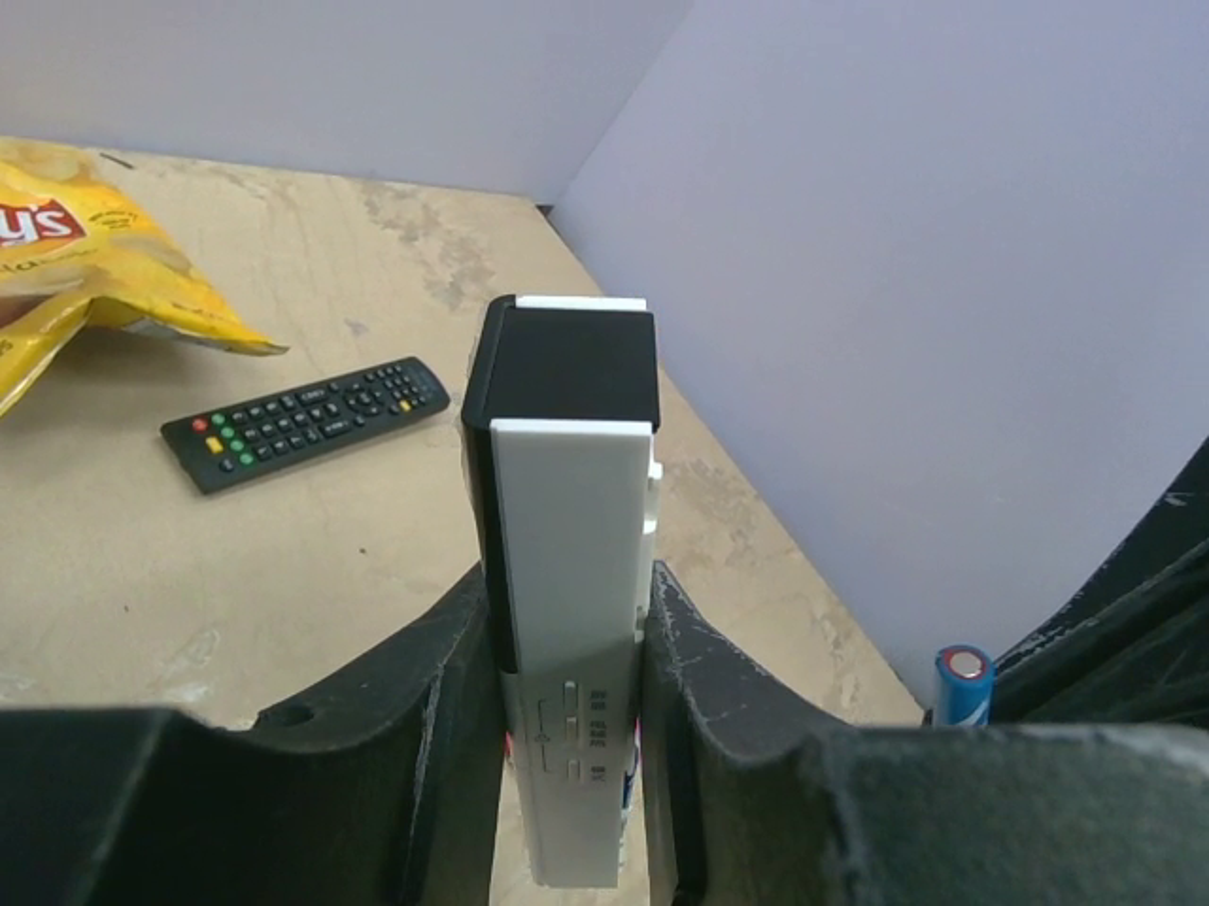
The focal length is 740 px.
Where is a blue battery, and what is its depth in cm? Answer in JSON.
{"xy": [964, 665], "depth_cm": 14.2}
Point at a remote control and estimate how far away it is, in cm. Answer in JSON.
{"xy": [229, 444], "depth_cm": 41.3}
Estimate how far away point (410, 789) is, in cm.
6.7
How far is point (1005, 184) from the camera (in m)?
0.62
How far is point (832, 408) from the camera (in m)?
0.74
